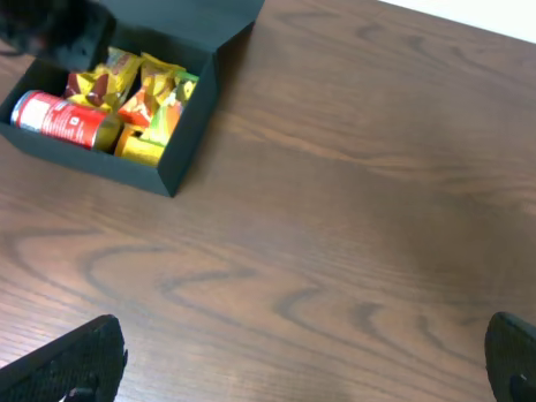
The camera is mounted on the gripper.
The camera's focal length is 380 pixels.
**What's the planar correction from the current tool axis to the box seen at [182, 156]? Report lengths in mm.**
148 mm left; 67 mm down

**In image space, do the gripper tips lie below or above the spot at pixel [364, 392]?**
above

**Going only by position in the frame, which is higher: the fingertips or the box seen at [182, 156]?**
the box seen at [182, 156]

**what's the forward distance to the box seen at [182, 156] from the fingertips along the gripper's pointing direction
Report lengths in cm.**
38.0 cm

